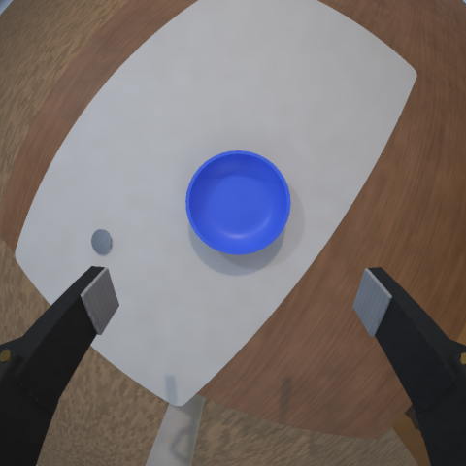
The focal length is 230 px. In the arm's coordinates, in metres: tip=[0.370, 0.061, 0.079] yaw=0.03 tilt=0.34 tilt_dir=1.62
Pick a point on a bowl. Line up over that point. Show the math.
Bowl: pixel (238, 202)
Where the gripper would land: (237, 255)
Error right in the image ~ 0.001 m
Error up in the image ~ 0.046 m
Image right, in the arm's axes = (cos(yaw), sin(yaw)) = (cos(0.03), sin(0.03)) = (1.000, 0.030)
Image up, in the arm's axes = (-sin(yaw), cos(yaw)) = (-0.030, 1.000)
Move = error right * image right + error up * image up = 0.001 * (1.000, 0.030) + 0.046 * (-0.030, 1.000) = (0.000, 0.046) m
New position = tip + move = (0.370, 0.061) + (0.000, 0.046) = (0.370, 0.107) m
Length of the move = sqrt(0.000**2 + 0.046**2) = 0.046 m
Already lined up (within 0.02 m)? 0.046 >= 0.02, so no
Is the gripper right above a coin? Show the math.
Coin: pixel (101, 242)
Where the gripper would land: (237, 255)
Error right in the image ~ -0.135 m
Error up in the image ~ 0.010 m
Image right, in the arm's axes = (cos(yaw), sin(yaw)) = (cos(0.03), sin(0.03)) = (1.000, 0.030)
Image up, in the arm's axes = (-sin(yaw), cos(yaw)) = (-0.030, 1.000)
Move = error right * image right + error up * image up = -0.135 * (1.000, 0.030) + 0.010 * (-0.030, 1.000) = (-0.135, 0.006) m
New position = tip + move = (0.370, 0.061) + (-0.135, 0.006) = (0.235, 0.067) m
Length of the move = sqrt((-0.135)**2 + 0.006**2) = 0.135 m
Lined up (within 0.02 m)? 0.135 >= 0.02, so no
